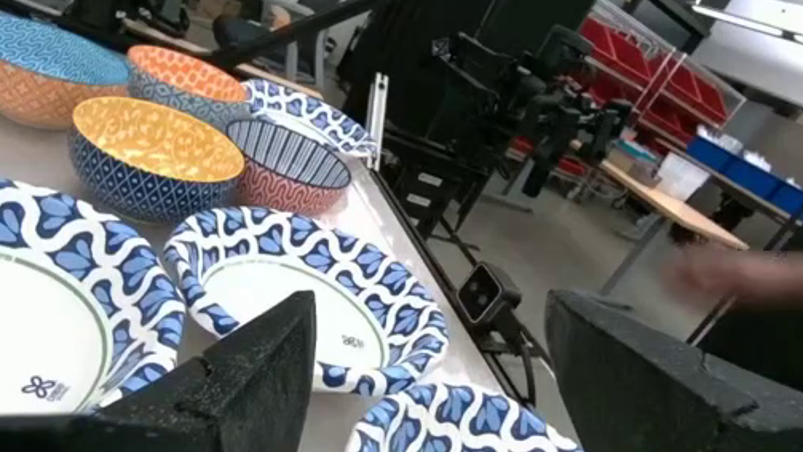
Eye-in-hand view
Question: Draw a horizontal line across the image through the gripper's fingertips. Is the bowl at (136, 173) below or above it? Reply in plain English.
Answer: The bowl at (136, 173) appears above the gripper's fingertips in the image.

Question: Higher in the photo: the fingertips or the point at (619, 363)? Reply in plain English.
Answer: In the photo, the fingertips appear higher than the point at (619, 363).

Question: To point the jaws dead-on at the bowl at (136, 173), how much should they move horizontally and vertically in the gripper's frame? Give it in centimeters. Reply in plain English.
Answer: Move the gripper 17.0 cm left and 2.7 cm down.

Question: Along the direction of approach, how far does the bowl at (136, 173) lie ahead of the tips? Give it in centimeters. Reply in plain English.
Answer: 22.5 cm in the pointing direction.

